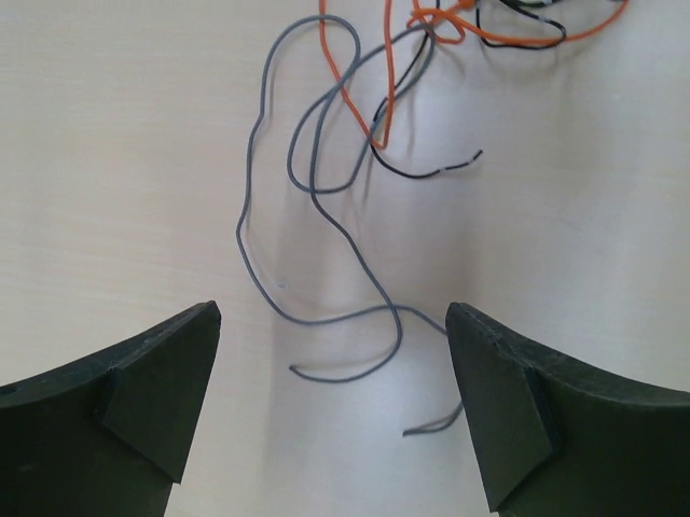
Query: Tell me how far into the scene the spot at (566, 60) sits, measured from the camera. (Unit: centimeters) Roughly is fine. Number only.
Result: 16
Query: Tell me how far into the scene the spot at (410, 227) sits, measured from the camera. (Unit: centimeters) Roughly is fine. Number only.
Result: 19
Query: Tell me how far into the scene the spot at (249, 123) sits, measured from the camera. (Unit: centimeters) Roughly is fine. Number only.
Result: 20
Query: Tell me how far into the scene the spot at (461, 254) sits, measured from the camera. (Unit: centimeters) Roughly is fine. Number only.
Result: 18
